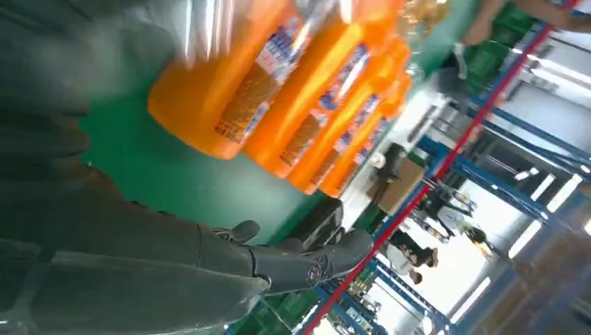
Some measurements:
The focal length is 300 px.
Depth estimate for the surface at x=263, y=32, please. In cm, please.

roughly 21.0 cm

Tell me the distance from the viewpoint to the surface at x=331, y=230. In cm, please.

roughly 88.2 cm

How far away from the viewer does the surface at x=249, y=24 sit in cm?

roughly 20.0 cm

Under 30 cm from the camera, the surface at x=226, y=51? Yes or no?

yes

Based on this photo, what's the distance between the surface at x=263, y=32 and the surface at x=279, y=316 in cm?

roughly 276.4 cm

what is distance of the surface at x=279, y=316 to the camera
In cm, please.

roughly 260.7 cm

